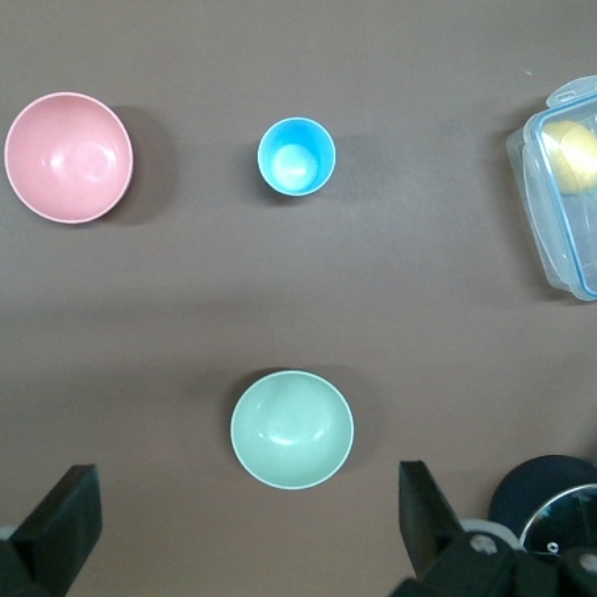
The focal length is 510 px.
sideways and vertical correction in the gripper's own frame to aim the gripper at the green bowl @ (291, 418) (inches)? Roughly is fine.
right by 1 in; down by 6 in

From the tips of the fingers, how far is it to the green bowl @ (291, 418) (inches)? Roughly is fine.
18 in

